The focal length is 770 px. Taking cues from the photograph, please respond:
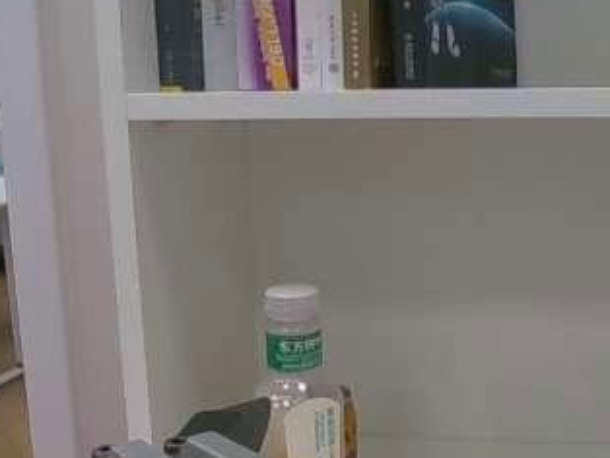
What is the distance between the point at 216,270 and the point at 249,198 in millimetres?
110

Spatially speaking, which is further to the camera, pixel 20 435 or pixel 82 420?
pixel 20 435

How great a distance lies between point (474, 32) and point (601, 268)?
0.864 ft

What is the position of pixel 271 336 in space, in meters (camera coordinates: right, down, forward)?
(-0.023, 0.078, 0.561)

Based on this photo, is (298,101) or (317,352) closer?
(298,101)

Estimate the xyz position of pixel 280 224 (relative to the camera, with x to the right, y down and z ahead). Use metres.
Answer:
(-0.021, -0.005, 0.769)

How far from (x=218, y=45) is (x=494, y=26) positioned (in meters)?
0.229

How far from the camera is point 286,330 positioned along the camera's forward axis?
0.552 m

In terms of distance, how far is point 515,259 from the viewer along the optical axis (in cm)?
71.5

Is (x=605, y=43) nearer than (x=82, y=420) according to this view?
Yes

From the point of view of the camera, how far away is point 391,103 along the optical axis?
48.4cm

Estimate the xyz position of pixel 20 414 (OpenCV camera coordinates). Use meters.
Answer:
(-0.915, 0.607, 2.629)

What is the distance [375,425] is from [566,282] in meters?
0.243

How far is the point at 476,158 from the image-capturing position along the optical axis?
0.709m

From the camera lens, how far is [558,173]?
69.2 centimetres

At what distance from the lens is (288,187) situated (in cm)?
76.1

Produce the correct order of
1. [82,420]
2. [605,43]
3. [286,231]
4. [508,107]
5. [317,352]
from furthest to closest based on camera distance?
[82,420] > [286,231] > [605,43] > [317,352] > [508,107]

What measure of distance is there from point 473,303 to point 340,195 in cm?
16.7

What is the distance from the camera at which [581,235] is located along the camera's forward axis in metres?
0.696

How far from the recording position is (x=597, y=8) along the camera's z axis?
655 millimetres

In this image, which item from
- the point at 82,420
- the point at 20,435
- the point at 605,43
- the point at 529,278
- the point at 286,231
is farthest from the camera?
the point at 20,435

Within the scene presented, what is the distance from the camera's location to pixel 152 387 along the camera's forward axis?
1.858 feet

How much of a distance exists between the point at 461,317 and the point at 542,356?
88 mm
